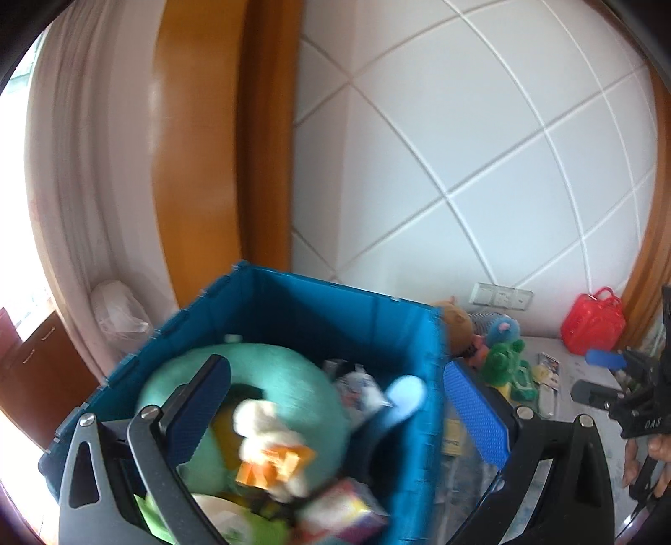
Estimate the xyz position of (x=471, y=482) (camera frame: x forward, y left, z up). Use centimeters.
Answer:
(38.6, -30.6, -44.4)

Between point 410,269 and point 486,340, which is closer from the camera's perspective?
point 486,340

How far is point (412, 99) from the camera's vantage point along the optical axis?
558mm

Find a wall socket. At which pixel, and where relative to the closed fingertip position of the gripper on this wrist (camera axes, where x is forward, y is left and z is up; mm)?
[501, 296], offset (666, -606, -12)

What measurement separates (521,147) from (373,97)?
0.475 m

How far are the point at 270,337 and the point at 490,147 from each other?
812 millimetres

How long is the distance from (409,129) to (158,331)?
2.441 feet

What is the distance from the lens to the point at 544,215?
625mm

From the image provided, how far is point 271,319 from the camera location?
59.1cm

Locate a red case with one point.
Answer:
(594, 321)

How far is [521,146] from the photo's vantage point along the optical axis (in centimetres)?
55.3

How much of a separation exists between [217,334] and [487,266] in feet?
2.685

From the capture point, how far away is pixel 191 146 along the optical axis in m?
0.546

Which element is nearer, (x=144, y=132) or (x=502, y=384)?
(x=502, y=384)

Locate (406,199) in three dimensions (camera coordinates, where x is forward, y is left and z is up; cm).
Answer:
(70.9, -21.0, 24.3)

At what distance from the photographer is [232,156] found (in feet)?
1.823

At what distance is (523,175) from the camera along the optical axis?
0.595 m

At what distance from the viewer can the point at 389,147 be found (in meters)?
0.639

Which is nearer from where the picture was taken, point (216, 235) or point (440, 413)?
point (440, 413)

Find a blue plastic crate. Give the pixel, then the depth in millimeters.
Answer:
[344,310], 515 millimeters

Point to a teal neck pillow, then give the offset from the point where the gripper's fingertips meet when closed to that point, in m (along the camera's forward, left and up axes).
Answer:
(294, 377), offset (0.194, 0.053, -0.090)
